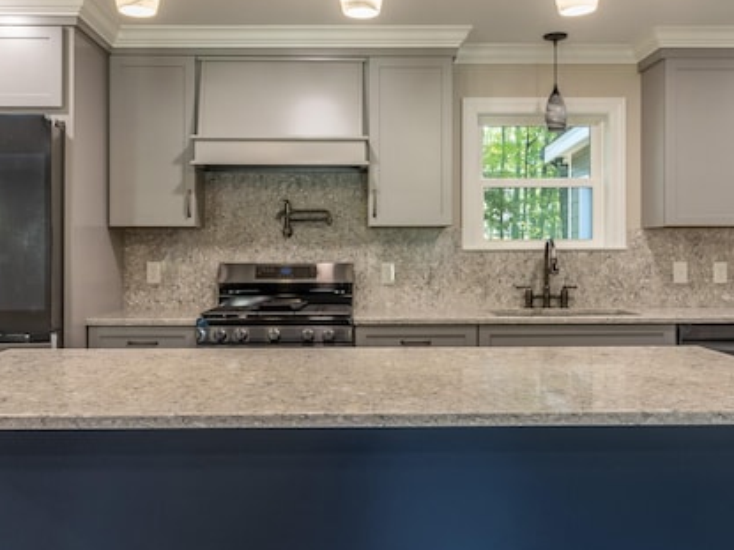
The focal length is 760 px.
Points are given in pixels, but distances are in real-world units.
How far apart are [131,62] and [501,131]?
2.03m

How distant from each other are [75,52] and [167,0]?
0.48 m

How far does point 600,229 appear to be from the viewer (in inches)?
172

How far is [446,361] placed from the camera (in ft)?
6.63

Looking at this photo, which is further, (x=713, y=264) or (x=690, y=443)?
(x=713, y=264)

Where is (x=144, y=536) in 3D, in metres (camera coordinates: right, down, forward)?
(-0.46, 0.54, 1.57)

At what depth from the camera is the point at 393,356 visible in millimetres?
2147

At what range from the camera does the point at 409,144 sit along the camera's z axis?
13.0 ft

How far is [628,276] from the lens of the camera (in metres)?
4.28

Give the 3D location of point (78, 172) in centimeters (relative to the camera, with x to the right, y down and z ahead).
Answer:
(-133, -47, 364)

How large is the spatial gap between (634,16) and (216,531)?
323 centimetres

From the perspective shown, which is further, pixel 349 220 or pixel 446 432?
pixel 349 220

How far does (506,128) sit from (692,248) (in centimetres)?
127

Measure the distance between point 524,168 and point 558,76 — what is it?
54cm

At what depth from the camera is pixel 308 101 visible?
3988 mm

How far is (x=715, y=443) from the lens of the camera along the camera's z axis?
1.54m

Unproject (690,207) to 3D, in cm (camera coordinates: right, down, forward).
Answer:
(172, -36, 398)

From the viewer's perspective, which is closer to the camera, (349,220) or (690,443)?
(690,443)

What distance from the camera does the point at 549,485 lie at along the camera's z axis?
5.08 feet

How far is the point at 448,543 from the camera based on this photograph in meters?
1.55

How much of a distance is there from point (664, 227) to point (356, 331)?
71.0 inches
